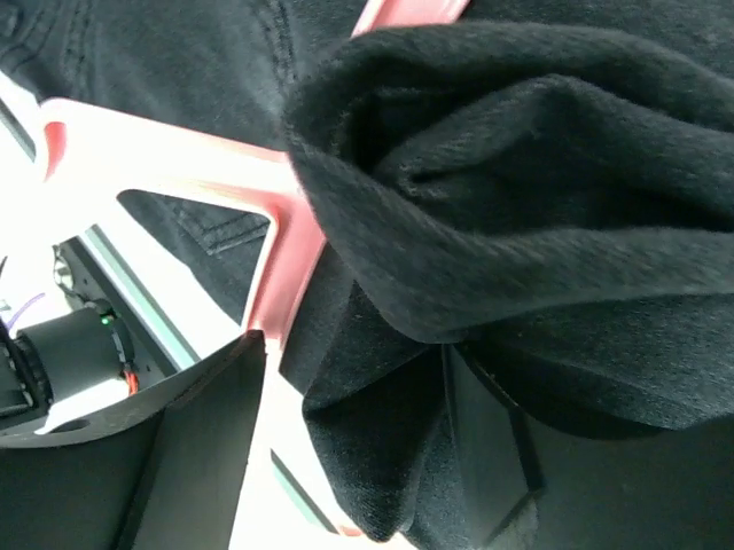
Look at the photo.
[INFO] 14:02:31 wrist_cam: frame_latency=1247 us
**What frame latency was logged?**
The logged frame latency was 1247 us.

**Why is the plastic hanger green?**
The hanger isn't green; it is pink.

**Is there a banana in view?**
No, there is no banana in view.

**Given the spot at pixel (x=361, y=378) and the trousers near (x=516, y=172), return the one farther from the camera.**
spot at pixel (x=361, y=378)

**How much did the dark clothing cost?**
I can't tell what the clothing cost from a photo.

